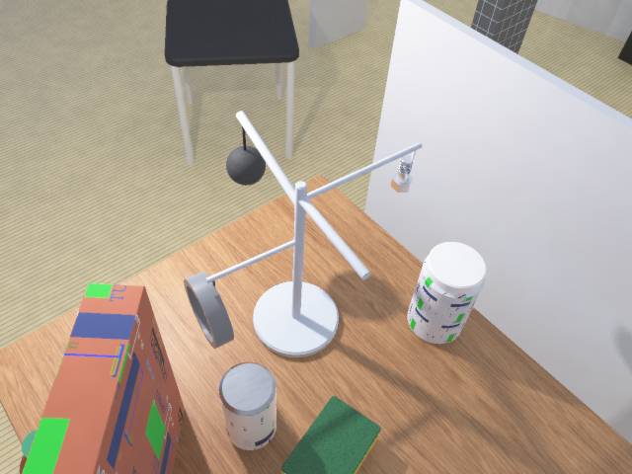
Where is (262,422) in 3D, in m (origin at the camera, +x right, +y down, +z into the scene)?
(-0.063, 0.217, 0.654)

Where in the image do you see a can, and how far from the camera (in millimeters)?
(249,405), 629 millimeters

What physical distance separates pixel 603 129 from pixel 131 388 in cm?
65.5

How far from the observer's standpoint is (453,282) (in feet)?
2.367

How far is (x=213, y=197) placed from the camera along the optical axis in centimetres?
203.5

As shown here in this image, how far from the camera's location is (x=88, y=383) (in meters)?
0.464

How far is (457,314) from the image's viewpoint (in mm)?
762

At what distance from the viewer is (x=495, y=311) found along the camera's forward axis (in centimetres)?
109.3

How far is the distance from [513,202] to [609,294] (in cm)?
20.1

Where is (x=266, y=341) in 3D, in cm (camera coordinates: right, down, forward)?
(-7.2, 15.0, 80.4)

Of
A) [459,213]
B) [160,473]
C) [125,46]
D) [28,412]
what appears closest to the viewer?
[160,473]

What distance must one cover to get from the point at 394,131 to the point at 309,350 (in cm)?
48.3

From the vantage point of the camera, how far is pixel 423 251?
1186 mm

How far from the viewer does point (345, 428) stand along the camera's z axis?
0.701 meters

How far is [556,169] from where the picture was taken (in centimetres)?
82.4

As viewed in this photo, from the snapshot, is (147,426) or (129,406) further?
(147,426)

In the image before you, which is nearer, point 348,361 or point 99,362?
point 99,362

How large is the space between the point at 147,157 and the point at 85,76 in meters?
0.626
